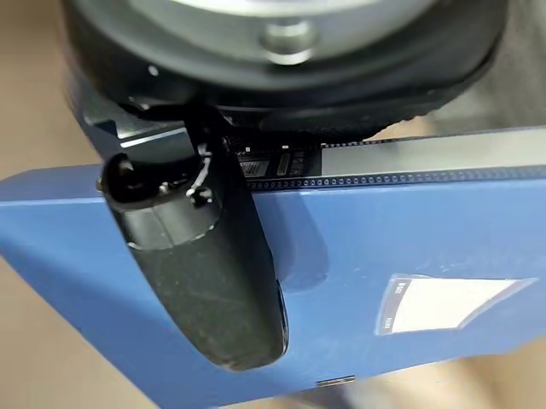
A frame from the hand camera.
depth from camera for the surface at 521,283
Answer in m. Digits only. 0.127
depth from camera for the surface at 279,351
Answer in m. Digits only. 0.098
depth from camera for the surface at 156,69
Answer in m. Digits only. 0.048
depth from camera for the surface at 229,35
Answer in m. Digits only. 0.043
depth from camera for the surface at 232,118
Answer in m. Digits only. 0.062
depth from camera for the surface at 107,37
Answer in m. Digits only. 0.044
